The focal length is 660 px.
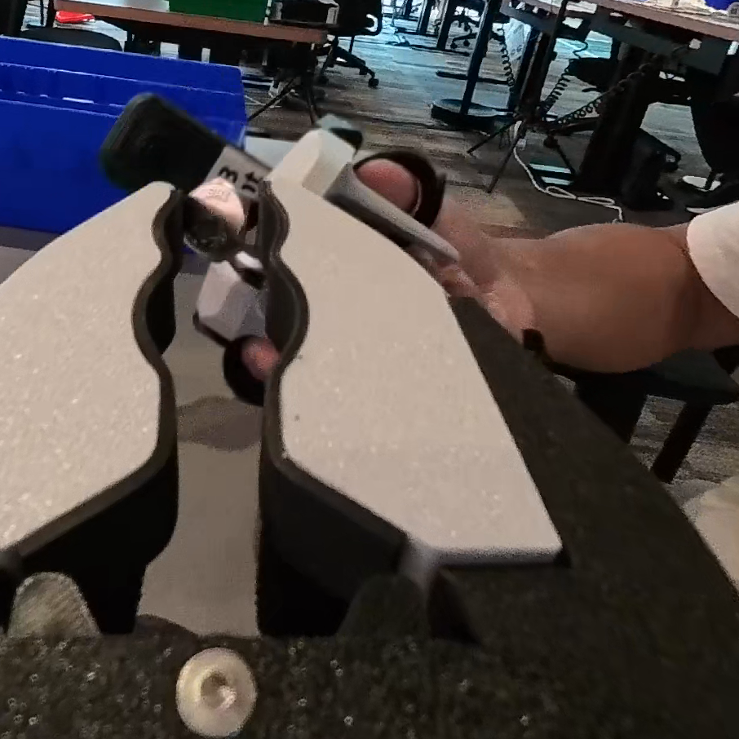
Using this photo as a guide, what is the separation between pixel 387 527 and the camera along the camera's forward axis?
0.07 metres

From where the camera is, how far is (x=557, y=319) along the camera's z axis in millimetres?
440

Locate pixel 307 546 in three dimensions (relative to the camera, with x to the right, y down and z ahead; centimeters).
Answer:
(-0.8, 1.8, 7.7)

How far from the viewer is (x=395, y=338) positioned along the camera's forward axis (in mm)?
91

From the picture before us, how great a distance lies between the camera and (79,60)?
0.55 metres

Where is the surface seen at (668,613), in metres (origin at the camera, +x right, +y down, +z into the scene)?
(0.025, 0.020, 0.070)

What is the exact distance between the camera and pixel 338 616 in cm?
27.4

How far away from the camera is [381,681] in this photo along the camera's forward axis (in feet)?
0.19

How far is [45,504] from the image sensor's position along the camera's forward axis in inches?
2.56

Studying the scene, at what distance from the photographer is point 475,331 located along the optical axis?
95 millimetres

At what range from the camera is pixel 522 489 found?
0.08 metres
